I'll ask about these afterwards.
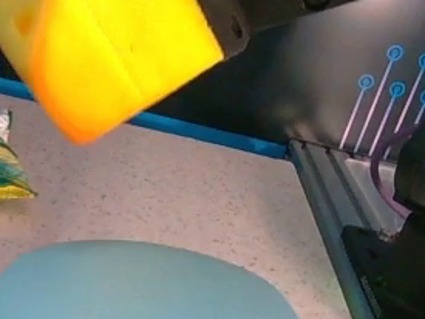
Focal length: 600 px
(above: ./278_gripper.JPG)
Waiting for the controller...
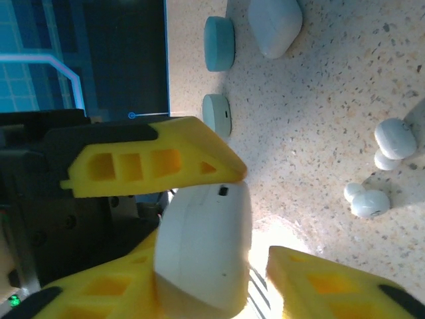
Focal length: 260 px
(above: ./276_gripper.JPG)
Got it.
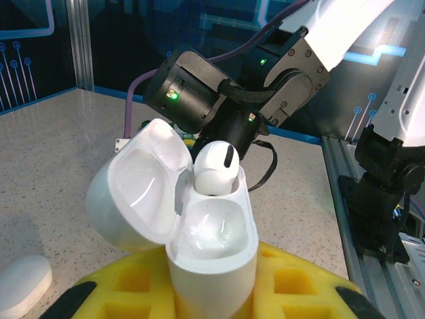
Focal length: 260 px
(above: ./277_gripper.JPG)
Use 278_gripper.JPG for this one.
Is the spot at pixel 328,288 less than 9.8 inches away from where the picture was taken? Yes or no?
No.
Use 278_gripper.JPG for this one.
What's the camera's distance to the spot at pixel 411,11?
27 inches.
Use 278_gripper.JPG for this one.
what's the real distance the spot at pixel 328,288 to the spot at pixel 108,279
16 inches.
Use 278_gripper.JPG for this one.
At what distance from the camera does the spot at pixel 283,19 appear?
6 inches.
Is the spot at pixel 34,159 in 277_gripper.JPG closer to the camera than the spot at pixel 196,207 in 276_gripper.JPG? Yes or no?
No.
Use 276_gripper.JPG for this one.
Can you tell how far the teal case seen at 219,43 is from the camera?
11 inches.
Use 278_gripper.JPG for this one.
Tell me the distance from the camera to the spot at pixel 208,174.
23 inches.
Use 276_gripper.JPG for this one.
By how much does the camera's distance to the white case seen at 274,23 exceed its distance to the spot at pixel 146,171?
4 inches.
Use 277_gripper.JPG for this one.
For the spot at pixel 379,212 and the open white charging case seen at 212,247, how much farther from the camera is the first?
14 inches.
